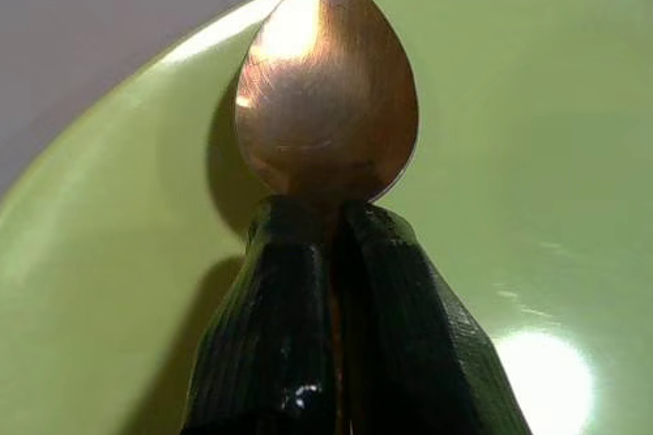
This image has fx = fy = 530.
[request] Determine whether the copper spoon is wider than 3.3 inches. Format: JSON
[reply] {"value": false}
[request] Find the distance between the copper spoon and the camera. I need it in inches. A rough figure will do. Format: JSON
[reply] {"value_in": 5}
